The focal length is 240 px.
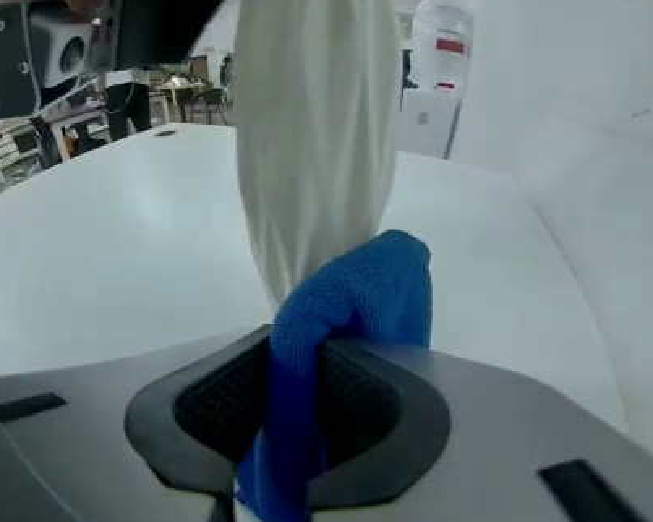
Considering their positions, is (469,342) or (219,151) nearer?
(469,342)

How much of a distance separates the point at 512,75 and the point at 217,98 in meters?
3.363

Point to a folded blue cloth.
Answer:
[344,299]

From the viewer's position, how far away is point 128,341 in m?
0.160

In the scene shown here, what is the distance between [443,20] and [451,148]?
2.053 ft

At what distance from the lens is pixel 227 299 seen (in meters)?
0.201

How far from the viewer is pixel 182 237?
0.246m

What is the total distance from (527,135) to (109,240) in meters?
0.698

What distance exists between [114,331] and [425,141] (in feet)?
4.338

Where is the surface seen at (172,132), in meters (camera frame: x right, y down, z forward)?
(-0.395, -0.313, 0.497)

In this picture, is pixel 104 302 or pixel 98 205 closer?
pixel 104 302

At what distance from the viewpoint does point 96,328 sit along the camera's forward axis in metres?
0.159

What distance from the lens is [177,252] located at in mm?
231

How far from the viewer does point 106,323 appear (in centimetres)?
16.5

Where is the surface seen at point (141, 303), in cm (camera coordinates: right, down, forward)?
(-15.7, 4.5, 18.4)

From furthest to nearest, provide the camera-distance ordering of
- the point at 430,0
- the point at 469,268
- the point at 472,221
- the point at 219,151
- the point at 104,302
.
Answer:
the point at 430,0
the point at 219,151
the point at 472,221
the point at 469,268
the point at 104,302

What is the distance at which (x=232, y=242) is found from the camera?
249mm

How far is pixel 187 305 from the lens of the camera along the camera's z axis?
0.191 metres
